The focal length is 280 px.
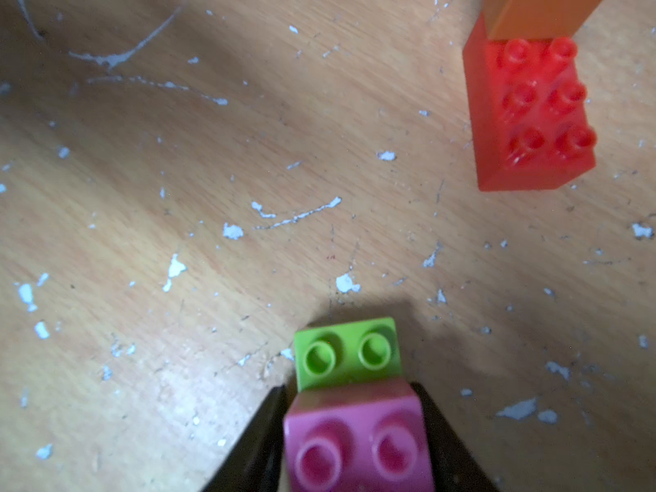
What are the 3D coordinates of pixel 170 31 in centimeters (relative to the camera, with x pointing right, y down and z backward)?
(-7.3, -9.3, -13.0)

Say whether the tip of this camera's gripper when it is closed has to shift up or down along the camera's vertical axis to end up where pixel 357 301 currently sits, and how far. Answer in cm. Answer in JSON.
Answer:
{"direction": "up", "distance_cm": 3.0}

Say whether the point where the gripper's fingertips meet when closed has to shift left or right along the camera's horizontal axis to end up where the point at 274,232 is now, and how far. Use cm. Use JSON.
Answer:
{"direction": "left", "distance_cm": 2.5}

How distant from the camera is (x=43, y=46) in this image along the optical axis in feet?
0.432

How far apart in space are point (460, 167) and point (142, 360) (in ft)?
0.461

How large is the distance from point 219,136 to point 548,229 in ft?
0.452

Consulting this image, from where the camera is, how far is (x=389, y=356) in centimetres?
7.9

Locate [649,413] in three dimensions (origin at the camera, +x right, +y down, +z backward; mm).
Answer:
(111, 54, -91)

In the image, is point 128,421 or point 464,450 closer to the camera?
point 464,450

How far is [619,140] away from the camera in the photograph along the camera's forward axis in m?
0.108

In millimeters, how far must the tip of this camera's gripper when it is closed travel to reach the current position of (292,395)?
17

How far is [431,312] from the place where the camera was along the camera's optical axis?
0.101 m

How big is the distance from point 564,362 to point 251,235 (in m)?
0.123

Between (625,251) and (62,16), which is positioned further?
(62,16)

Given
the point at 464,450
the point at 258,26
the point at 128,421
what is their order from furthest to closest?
the point at 258,26 > the point at 128,421 > the point at 464,450

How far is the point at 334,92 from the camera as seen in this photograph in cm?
12.0

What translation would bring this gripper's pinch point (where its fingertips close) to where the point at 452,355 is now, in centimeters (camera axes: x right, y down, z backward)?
(4.1, -1.3, -0.3)

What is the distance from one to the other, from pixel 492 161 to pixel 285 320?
9.3cm

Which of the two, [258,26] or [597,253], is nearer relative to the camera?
[597,253]

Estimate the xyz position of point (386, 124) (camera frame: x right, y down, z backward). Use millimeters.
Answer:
(25, -48, -116)

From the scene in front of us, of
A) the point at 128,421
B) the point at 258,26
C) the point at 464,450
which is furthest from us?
the point at 258,26

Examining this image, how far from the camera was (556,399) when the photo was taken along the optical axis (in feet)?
0.307

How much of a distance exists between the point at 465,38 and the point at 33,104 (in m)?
0.195

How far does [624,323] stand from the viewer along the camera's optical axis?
97 mm

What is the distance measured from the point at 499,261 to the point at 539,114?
0.050m

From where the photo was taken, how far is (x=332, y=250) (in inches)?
4.23

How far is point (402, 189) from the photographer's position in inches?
4.34
